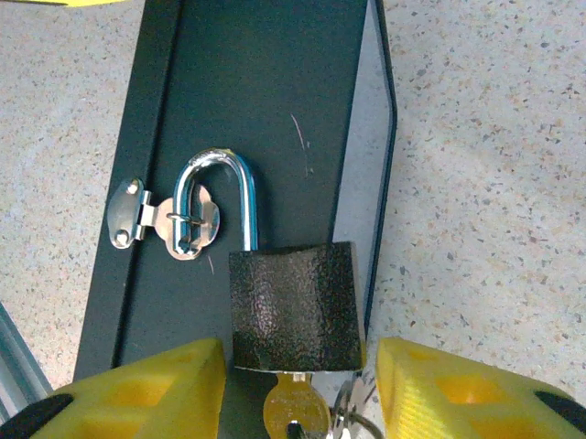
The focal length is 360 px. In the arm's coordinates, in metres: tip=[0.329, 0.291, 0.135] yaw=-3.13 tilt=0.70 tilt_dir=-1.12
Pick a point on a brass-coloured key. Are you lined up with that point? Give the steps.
Brass-coloured key: at (295, 412)
Where the gripper would land, going straight down: (299, 356)
Gap right in the picture ≈ 0.001 m
Gap up in the picture ≈ -0.011 m
Picture right, in the arm's axes = (cos(yaw), sin(yaw)) = (cos(-3.13), sin(-3.13)) = (-1.000, -0.012)
Picture up, in the arm's axes = (-sin(yaw), cos(yaw)) = (0.012, -1.000)
Move = gap right × picture right + gap up × picture up = 0.001 × (-1.000, -0.012) + (-0.011) × (0.012, -1.000) = (-0.001, 0.011) m
Target = tip + move = (0.329, 0.291) + (-0.001, 0.011) = (0.328, 0.302) m
Distance to move = √((-0.001)² + 0.011²) = 0.011 m
Lined up (within 0.02 m)? 0.011 < 0.02, so yes
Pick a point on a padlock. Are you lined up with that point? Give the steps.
Padlock: at (293, 306)
Where the gripper would land, going straight down: (299, 356)
Gap right in the picture ≈ 0.003 m
Gap up in the picture ≈ 0.014 m
Picture right, in the arm's axes = (cos(yaw), sin(yaw)) = (cos(-3.13), sin(-3.13)) = (-1.000, -0.012)
Picture up, in the arm's axes = (-sin(yaw), cos(yaw)) = (0.012, -1.000)
Move = gap right × picture right + gap up × picture up = 0.003 × (-1.000, -0.012) + 0.014 × (0.012, -1.000) = (-0.003, -0.014) m
Target = tip + move = (0.329, 0.291) + (-0.003, -0.014) = (0.326, 0.277) m
Distance to move = √((-0.003)² + (-0.014)²) = 0.014 m
Lined up (within 0.02 m)? 0.014 < 0.02, so yes
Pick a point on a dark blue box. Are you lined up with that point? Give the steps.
Dark blue box: at (255, 81)
Where the gripper would land, going straight down: (299, 356)
Gap right in the picture ≈ -0.011 m
Gap up in the picture ≈ 0.078 m
Picture right, in the arm's axes = (cos(yaw), sin(yaw)) = (cos(-3.13), sin(-3.13)) = (-1.000, -0.012)
Picture up, in the arm's axes = (-sin(yaw), cos(yaw)) = (0.012, -1.000)
Move = gap right × picture right + gap up × picture up = -0.011 × (-1.000, -0.012) + 0.078 × (0.012, -1.000) = (0.012, -0.078) m
Target = tip + move = (0.329, 0.291) + (0.012, -0.078) = (0.341, 0.213) m
Distance to move = √(0.012² + (-0.078)²) = 0.079 m
Lined up (within 0.02 m)? 0.079 ≥ 0.02, so no
